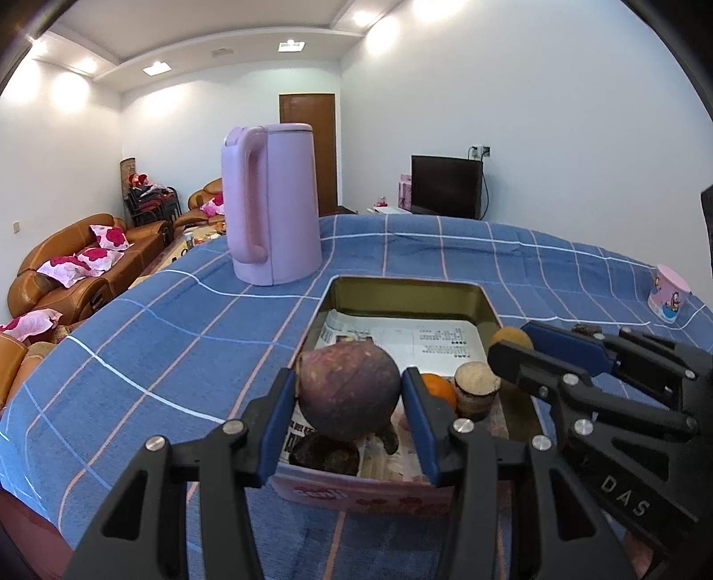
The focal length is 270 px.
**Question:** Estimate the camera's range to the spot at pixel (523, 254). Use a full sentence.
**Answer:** The spot at pixel (523, 254) appears at a camera distance of 0.38 meters.

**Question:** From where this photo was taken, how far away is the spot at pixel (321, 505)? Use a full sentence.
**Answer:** The spot at pixel (321, 505) appears at a camera distance of 0.12 meters.

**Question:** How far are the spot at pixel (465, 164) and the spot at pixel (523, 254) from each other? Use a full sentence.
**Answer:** The Euclidean distance from the spot at pixel (465, 164) to the spot at pixel (523, 254) measures 1.38 meters.

